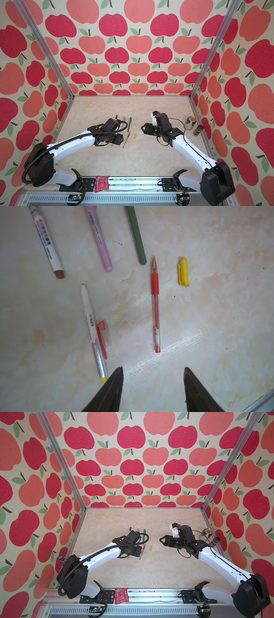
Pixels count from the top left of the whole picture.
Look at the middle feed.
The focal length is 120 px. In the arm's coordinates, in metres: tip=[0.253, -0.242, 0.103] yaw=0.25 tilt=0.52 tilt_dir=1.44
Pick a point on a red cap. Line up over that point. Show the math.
Red cap: pixel (104, 334)
Where the gripper would land: (140, 342)
Gap right in the picture ~ -0.052 m
Gap up in the picture ~ 0.014 m
Picture right, in the arm's axes = (cos(yaw), sin(yaw)) = (cos(0.25), sin(0.25)) = (0.969, 0.247)
Picture up, in the arm's axes = (-sin(yaw), cos(yaw)) = (-0.247, 0.969)
Move = gap right * picture right + gap up * picture up = -0.052 * (0.969, 0.247) + 0.014 * (-0.247, 0.969) = (-0.054, 0.001) m
New position = tip + move = (0.253, -0.242) + (-0.054, 0.001) = (0.199, -0.241) m
Length of the move = sqrt((-0.054)**2 + 0.001**2) = 0.054 m
Already lined up (within 0.02 m)? 0.054 >= 0.02, so no
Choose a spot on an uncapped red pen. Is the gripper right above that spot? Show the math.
Uncapped red pen: pixel (155, 305)
Where the gripper would land: (140, 342)
Gap right in the picture ~ 0.024 m
Gap up in the picture ~ 0.054 m
Picture right, in the arm's axes = (cos(yaw), sin(yaw)) = (cos(0.25), sin(0.25)) = (0.969, 0.247)
Picture up, in the arm's axes = (-sin(yaw), cos(yaw)) = (-0.247, 0.969)
Move = gap right * picture right + gap up * picture up = 0.024 * (0.969, 0.247) + 0.054 * (-0.247, 0.969) = (0.010, 0.058) m
New position = tip + move = (0.253, -0.242) + (0.010, 0.058) = (0.263, -0.184) m
Length of the move = sqrt(0.010**2 + 0.058**2) = 0.059 m
Lined up (within 0.02 m)? 0.059 >= 0.02, so no
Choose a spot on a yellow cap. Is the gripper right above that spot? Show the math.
Yellow cap: pixel (183, 271)
Where the gripper would land: (140, 342)
Gap right in the picture ~ 0.068 m
Gap up in the picture ~ 0.103 m
Picture right, in the arm's axes = (cos(yaw), sin(yaw)) = (cos(0.25), sin(0.25)) = (0.969, 0.247)
Picture up, in the arm's axes = (-sin(yaw), cos(yaw)) = (-0.247, 0.969)
Move = gap right * picture right + gap up * picture up = 0.068 * (0.969, 0.247) + 0.103 * (-0.247, 0.969) = (0.040, 0.117) m
New position = tip + move = (0.253, -0.242) + (0.040, 0.117) = (0.293, -0.125) m
Length of the move = sqrt(0.040**2 + 0.117**2) = 0.124 m
Lined up (within 0.02 m)? 0.124 >= 0.02, so no
